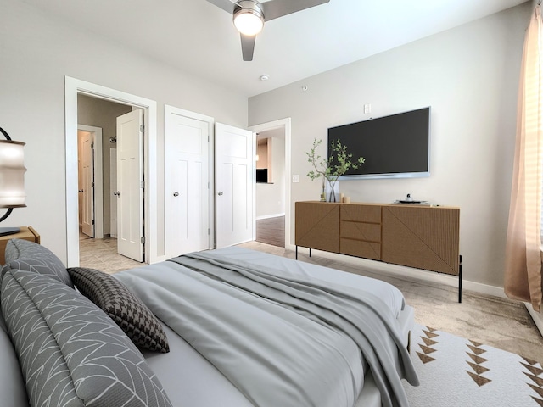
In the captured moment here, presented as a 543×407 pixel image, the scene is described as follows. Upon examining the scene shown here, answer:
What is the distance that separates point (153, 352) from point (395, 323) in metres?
0.97

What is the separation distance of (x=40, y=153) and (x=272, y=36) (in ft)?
8.52

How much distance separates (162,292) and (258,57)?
3054 millimetres

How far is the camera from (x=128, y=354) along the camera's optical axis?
46cm

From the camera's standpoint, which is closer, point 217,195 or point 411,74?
point 411,74

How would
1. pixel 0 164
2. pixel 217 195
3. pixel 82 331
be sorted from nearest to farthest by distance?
pixel 82 331, pixel 0 164, pixel 217 195

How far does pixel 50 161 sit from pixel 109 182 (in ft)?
8.82

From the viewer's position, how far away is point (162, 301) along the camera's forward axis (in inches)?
40.2

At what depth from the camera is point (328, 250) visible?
3068mm

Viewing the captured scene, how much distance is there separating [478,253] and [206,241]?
340 centimetres

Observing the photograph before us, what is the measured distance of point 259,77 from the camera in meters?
3.76

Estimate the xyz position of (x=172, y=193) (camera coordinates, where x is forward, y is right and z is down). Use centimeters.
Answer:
(350, -136, -13)

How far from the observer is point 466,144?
2562 mm

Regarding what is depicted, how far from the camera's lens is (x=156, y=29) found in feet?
8.68

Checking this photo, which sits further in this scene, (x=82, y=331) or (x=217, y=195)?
(x=217, y=195)

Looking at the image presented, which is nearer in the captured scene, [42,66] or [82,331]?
[82,331]

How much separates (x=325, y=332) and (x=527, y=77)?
8.51 feet

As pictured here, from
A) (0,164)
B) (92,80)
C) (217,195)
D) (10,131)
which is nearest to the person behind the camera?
(0,164)

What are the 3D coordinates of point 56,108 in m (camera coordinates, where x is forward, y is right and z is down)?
(2.51, -2.13, -0.94)

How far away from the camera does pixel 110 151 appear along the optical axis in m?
4.92

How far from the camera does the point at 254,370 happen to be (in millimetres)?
667

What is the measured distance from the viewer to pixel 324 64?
3.36 metres

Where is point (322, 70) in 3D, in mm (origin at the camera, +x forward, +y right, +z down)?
(3549, 717, -1855)
